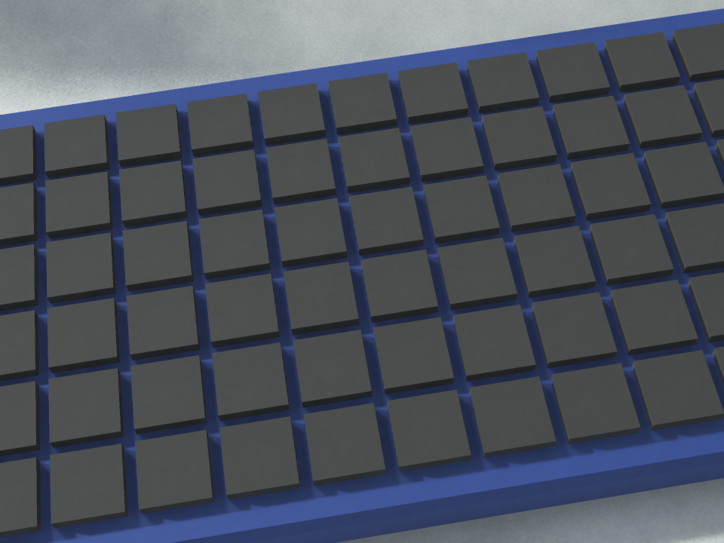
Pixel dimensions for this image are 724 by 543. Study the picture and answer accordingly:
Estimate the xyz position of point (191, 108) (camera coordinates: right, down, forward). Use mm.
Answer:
(-45, -43, 306)

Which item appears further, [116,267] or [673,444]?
[116,267]

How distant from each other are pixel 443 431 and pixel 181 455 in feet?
0.191

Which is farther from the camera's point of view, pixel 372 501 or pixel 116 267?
pixel 116 267

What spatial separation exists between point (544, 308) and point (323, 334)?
52 mm

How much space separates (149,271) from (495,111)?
10.0cm

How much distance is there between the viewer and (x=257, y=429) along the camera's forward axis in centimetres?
25.8

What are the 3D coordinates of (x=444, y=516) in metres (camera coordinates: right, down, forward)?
(0.018, 0.054, 0.256)

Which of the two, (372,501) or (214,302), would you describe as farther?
(214,302)

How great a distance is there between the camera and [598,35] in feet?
1.042

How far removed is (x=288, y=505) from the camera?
0.825ft

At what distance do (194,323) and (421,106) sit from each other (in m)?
0.084

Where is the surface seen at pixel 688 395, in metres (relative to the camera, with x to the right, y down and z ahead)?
(0.073, 0.028, 0.258)

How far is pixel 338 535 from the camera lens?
10.04 inches

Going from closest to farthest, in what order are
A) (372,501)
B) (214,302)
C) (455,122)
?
1. (372,501)
2. (214,302)
3. (455,122)

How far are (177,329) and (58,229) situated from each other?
43 mm

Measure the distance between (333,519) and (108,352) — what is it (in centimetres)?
6.6

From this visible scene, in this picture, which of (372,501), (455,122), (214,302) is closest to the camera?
(372,501)

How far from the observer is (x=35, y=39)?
1.129 feet

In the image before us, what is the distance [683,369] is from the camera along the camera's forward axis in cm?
26.1

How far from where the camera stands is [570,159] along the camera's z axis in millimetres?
296

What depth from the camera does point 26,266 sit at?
283mm

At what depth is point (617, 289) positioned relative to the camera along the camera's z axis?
0.894 ft
